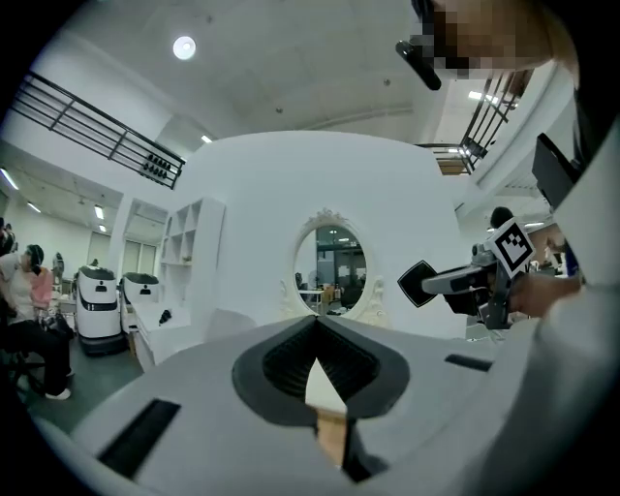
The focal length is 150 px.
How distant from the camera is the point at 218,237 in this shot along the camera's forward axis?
1.299 meters

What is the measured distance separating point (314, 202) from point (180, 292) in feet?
5.971

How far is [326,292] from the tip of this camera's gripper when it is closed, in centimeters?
78.6

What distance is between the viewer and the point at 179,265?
1.317 meters

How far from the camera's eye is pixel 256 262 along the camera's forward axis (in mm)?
1079

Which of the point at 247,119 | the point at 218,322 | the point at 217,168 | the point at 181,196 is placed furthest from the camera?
the point at 247,119

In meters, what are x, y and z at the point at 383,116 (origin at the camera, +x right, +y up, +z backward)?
(2.407, 4.284, -3.651)

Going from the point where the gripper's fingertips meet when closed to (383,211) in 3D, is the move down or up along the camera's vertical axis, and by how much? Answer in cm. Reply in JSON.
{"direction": "up", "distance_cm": 25.6}

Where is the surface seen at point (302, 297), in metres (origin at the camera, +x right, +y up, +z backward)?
(-0.053, -0.339, -0.896)

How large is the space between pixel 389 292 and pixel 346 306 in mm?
258

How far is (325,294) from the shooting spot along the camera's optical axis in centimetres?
85.6

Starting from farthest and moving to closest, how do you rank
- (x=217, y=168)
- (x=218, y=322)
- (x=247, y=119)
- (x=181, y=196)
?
(x=247, y=119) → (x=181, y=196) → (x=217, y=168) → (x=218, y=322)

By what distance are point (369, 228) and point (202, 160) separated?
2912 mm

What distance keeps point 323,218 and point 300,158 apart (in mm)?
660

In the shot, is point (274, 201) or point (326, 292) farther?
point (274, 201)

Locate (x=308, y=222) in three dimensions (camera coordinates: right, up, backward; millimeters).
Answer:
(-16, 144, -933)

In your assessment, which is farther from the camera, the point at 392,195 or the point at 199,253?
the point at 199,253

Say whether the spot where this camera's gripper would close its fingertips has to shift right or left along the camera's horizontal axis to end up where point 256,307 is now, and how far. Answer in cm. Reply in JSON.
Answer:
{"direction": "left", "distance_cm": 41.4}

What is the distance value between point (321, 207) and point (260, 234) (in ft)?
1.746

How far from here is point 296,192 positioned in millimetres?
1085

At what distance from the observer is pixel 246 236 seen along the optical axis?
3.853ft

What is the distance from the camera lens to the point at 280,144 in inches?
51.66

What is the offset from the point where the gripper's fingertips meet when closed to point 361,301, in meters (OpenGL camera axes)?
(0.268, -0.258, -0.632)

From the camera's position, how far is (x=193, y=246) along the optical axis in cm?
106.1

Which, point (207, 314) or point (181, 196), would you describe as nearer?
point (207, 314)

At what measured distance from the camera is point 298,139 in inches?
48.83

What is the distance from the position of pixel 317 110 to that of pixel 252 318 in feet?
18.548
